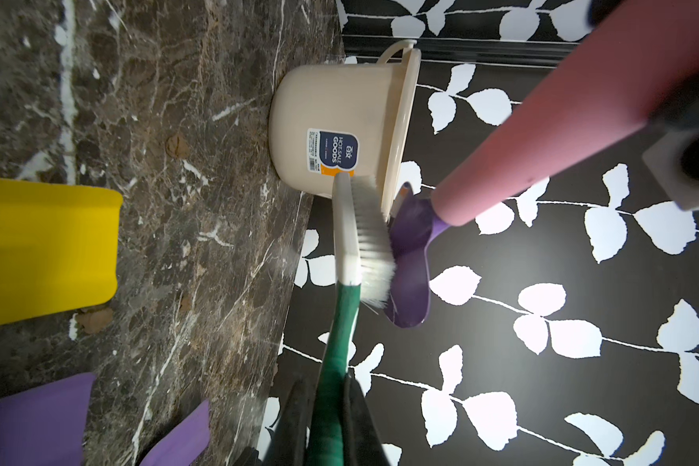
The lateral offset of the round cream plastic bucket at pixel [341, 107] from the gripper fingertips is 2 cm right.
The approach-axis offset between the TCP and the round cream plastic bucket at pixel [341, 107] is 28 cm.
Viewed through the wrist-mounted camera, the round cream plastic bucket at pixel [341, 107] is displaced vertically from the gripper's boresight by 8 cm up.
